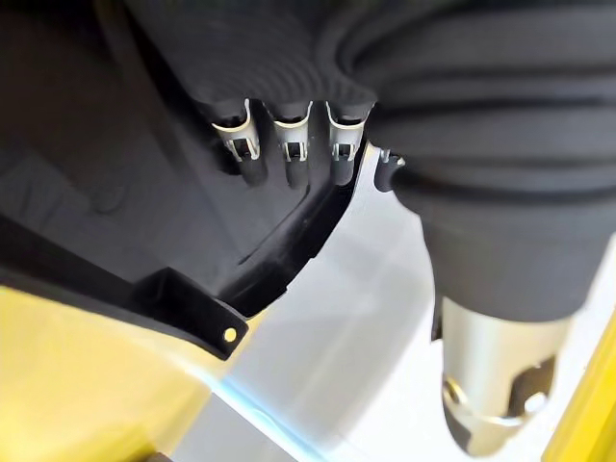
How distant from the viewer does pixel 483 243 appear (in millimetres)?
63

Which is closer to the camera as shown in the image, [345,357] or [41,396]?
[41,396]

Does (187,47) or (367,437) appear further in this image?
(367,437)

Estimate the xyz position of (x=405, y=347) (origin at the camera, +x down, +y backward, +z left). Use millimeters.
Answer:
(190, -577, -174)

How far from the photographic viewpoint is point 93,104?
0.095 metres

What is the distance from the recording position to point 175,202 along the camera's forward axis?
0.131 meters

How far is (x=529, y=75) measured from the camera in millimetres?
44

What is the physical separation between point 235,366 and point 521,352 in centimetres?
60.7

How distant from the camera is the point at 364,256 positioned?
613mm

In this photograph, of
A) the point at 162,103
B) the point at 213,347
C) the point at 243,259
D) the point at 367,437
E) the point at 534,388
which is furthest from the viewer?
the point at 367,437

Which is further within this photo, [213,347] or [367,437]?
[367,437]

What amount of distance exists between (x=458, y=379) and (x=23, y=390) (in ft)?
0.536

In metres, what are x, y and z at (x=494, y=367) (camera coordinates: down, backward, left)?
(0.031, -0.080, -0.047)

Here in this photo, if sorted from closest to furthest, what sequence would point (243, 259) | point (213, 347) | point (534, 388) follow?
point (534, 388), point (213, 347), point (243, 259)

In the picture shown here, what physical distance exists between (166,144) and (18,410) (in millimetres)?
125

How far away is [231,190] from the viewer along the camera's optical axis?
0.149 m

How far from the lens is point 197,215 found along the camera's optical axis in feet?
0.465

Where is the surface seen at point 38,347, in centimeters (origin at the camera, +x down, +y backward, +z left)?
(3.9, -11.6, 10.6)

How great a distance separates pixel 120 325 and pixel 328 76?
0.458 ft

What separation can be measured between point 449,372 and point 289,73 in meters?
0.094

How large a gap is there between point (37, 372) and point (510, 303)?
0.556 feet

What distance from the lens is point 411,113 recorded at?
58 millimetres

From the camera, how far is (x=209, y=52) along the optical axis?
0.072 m
